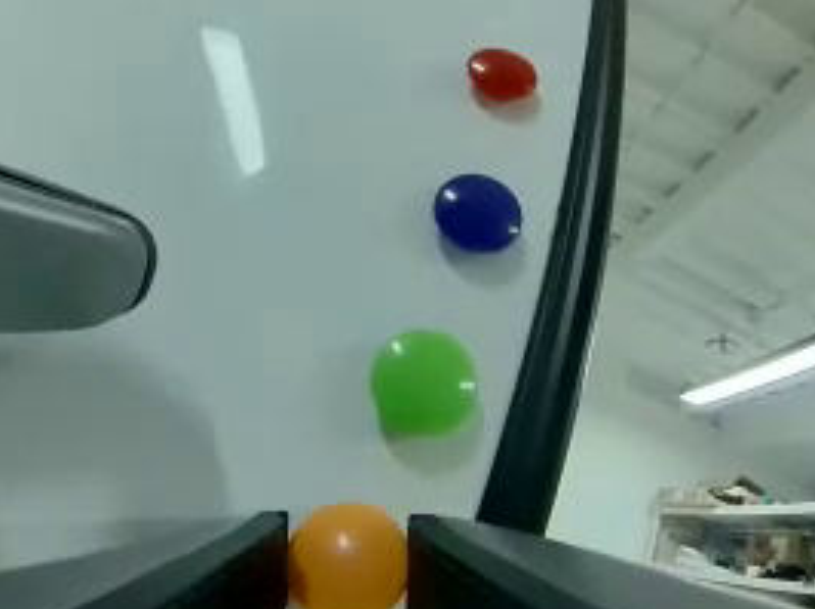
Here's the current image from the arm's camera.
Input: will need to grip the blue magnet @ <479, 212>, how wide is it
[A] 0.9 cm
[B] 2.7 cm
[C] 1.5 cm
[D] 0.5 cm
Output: [B]
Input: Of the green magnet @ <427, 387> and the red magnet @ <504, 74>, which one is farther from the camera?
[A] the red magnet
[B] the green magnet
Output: [A]
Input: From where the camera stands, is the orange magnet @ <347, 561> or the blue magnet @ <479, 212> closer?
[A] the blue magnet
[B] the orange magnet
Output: [B]
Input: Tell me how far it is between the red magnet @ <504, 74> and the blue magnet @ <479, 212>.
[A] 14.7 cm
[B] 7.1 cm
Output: [B]
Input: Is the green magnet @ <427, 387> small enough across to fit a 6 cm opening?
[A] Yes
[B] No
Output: [A]
